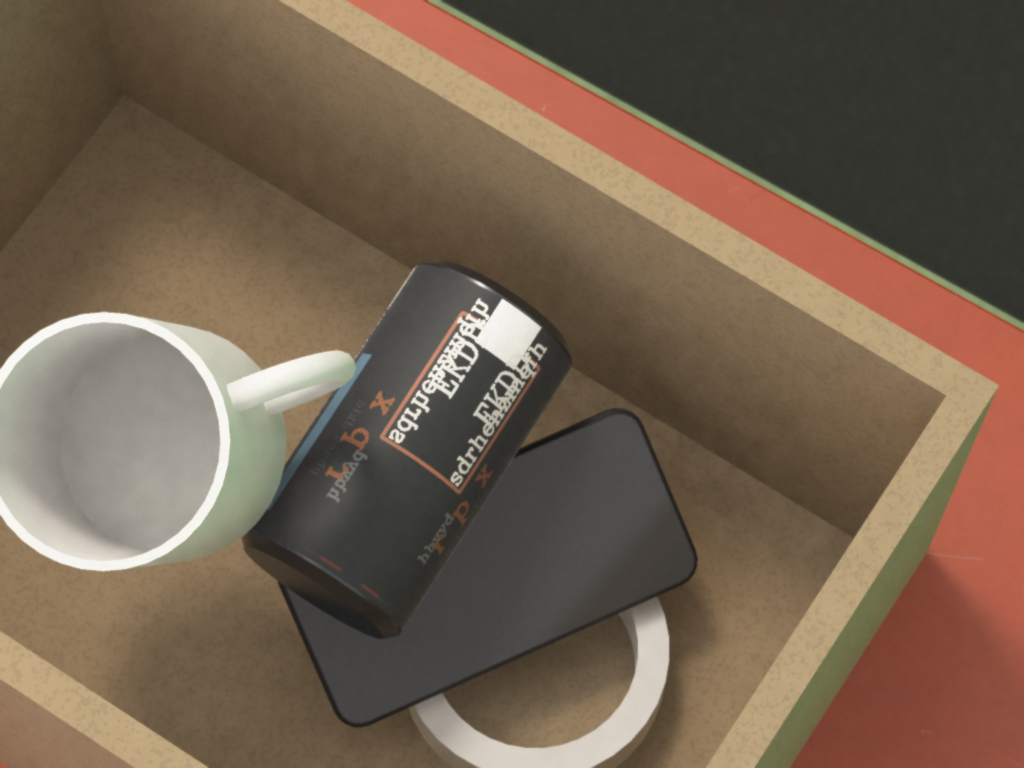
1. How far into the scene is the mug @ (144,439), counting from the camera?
Around 103.9 centimeters.
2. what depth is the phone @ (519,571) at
Estimated at 109.4 centimeters.
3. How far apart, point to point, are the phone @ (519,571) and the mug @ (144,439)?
Just about 14.8 centimeters.
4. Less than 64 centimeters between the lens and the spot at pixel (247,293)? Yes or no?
No.
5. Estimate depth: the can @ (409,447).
Its depth is about 103.0 centimeters.
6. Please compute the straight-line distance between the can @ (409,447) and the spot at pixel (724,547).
Close to 16.9 centimeters.
